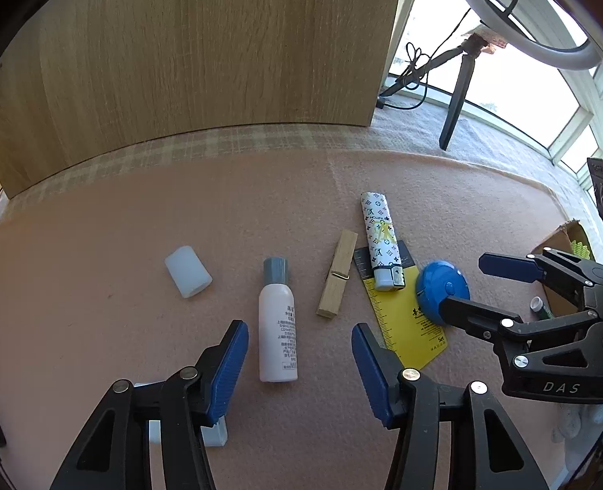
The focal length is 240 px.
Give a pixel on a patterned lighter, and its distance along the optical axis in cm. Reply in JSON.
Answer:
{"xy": [381, 240], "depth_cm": 16.8}

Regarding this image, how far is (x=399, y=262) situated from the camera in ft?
0.53

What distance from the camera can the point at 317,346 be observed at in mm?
137

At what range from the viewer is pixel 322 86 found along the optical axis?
21.6cm

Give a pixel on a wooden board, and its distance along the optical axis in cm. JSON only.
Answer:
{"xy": [180, 72], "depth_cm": 16.8}

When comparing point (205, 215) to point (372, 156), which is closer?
point (205, 215)

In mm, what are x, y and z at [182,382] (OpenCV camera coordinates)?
(-41, 46, 66)

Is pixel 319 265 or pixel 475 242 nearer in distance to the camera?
pixel 319 265

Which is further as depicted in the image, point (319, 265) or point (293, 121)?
point (293, 121)

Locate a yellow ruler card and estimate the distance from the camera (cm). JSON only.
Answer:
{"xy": [413, 332], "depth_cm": 14.7}

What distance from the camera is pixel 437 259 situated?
7.09 inches

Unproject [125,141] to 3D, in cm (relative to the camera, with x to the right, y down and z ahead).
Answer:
(-19.4, -12.0, 19.9)

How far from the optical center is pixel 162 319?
5.14 inches

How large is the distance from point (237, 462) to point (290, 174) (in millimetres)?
215

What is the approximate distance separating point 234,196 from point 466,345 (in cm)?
21.9

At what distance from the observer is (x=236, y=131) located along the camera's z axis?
229 mm

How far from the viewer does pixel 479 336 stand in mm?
100

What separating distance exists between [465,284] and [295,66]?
0.25 meters

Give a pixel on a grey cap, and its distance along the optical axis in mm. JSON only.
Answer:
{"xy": [275, 271], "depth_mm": 141}

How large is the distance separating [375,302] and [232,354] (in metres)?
0.10

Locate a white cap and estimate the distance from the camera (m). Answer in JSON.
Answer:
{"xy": [188, 271], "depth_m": 0.138}

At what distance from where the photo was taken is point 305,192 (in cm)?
19.4

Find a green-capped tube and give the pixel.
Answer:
(539,307)
